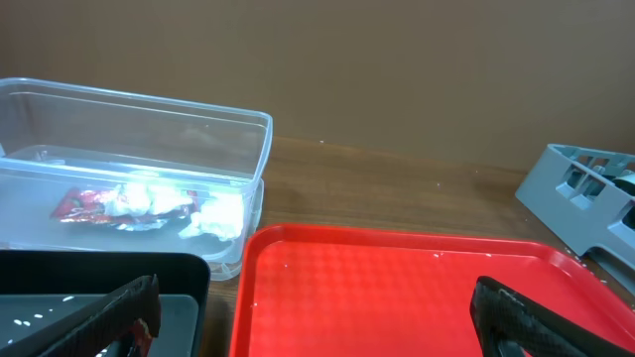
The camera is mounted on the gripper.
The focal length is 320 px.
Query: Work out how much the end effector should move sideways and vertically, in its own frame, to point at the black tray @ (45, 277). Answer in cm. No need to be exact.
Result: It's 22 cm left and 11 cm down.
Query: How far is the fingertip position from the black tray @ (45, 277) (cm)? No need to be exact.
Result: Something like 27 cm.
